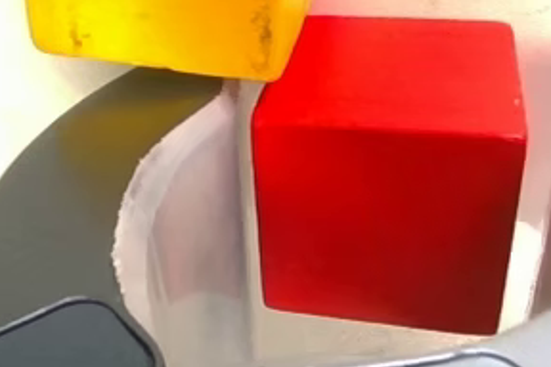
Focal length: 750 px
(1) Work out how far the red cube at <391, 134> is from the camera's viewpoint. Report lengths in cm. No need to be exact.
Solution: 11 centimeters.
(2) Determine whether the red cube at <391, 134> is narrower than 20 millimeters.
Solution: No.
